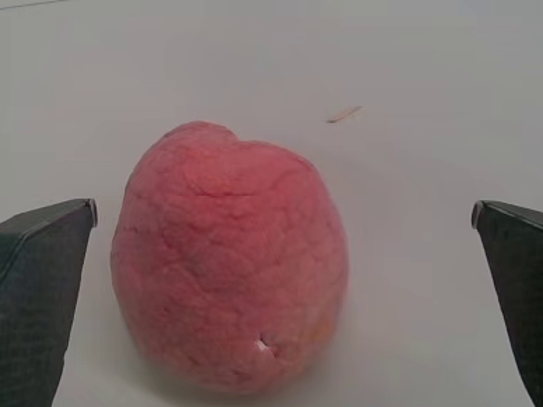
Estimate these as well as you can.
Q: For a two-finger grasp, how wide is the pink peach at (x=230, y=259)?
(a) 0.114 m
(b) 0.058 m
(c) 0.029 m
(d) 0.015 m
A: b
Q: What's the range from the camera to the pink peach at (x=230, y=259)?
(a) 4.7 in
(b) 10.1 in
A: a
